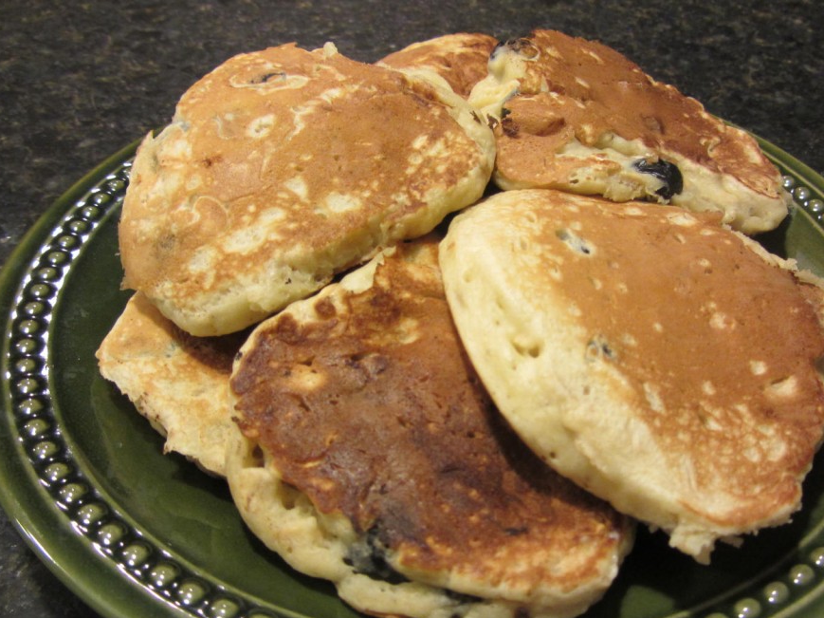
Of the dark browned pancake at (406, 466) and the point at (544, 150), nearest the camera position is the dark browned pancake at (406, 466).
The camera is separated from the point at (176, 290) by 34.3cm.
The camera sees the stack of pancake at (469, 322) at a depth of 32.0cm.
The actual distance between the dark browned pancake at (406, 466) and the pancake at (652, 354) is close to 7.0cm.
